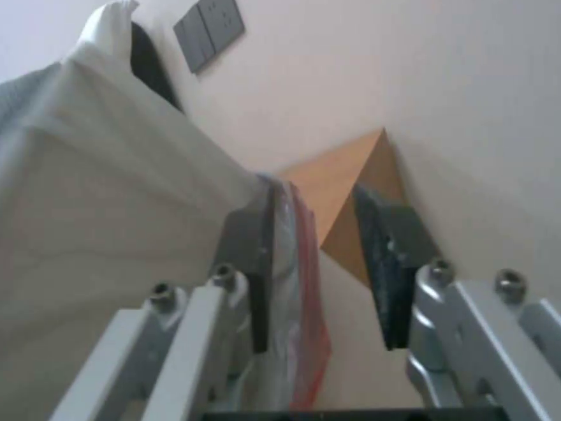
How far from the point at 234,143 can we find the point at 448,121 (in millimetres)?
469

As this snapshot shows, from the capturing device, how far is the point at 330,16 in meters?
0.554

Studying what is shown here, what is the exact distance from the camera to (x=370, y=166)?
482 millimetres

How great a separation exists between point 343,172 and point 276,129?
0.244 meters

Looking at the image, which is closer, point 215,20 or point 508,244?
point 508,244

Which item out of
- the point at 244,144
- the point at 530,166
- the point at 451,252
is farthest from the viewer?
the point at 244,144

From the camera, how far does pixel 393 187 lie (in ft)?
1.823

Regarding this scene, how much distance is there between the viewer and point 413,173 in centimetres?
58.2

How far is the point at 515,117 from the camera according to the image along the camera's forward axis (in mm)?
477

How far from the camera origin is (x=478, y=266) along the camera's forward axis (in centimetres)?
58.7

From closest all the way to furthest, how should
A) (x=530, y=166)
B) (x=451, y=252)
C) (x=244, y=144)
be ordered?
1. (x=530, y=166)
2. (x=451, y=252)
3. (x=244, y=144)

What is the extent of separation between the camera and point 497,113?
19.14 inches

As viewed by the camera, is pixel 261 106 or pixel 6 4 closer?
pixel 261 106

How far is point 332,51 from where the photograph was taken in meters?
0.574

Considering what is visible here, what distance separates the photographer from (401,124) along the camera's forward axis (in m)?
0.561

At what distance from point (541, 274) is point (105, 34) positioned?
95.5 centimetres

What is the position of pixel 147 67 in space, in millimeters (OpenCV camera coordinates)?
(-329, -265, 766)

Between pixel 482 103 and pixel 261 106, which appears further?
pixel 261 106

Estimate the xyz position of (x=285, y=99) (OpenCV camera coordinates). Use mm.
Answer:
(11, -178, 653)

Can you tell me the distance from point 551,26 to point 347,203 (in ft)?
1.172

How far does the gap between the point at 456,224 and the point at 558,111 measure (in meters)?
0.204

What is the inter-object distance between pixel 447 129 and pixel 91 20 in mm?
773

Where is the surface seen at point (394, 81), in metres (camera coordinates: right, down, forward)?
(0.205, -0.173, 0.541)
